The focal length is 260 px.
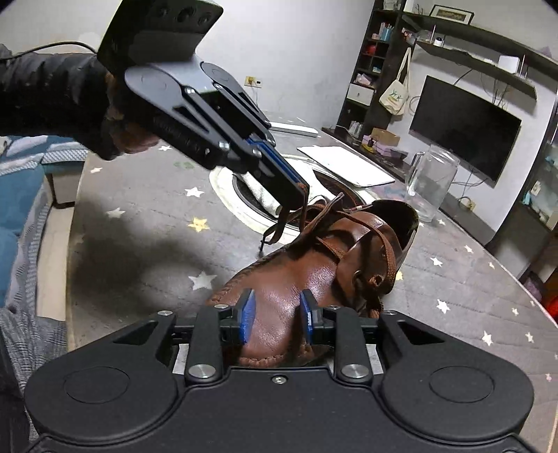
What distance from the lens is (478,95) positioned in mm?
1592

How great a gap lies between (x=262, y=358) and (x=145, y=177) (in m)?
0.331

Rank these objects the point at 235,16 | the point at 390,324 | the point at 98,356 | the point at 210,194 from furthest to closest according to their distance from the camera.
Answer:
1. the point at 235,16
2. the point at 210,194
3. the point at 390,324
4. the point at 98,356

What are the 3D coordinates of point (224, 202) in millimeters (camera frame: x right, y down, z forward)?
(-76, -39, 352)

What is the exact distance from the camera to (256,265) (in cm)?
20.7

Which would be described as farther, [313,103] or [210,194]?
[313,103]

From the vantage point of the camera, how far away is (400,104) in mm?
2248

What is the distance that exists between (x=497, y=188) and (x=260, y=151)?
246.7 centimetres

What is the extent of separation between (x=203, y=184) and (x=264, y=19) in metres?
2.131

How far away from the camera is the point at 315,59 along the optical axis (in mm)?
2095

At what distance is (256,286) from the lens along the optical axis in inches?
7.21

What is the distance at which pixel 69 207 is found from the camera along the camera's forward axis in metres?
1.121

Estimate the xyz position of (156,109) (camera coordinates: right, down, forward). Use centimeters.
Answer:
(-6.7, -6.6, 11.9)

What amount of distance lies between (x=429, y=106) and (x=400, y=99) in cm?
32.2

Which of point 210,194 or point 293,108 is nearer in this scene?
point 210,194

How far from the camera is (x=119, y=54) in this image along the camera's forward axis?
113mm

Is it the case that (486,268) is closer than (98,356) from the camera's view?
No

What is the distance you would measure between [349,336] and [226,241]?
0.230 m

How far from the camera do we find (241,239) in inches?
11.74

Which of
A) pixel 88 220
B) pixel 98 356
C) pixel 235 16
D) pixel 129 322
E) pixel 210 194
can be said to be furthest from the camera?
pixel 235 16

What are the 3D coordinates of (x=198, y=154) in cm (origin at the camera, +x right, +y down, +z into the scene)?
(-4.6, -4.3, 13.9)

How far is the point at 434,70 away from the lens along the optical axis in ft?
6.190

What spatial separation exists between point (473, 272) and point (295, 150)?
0.473 m
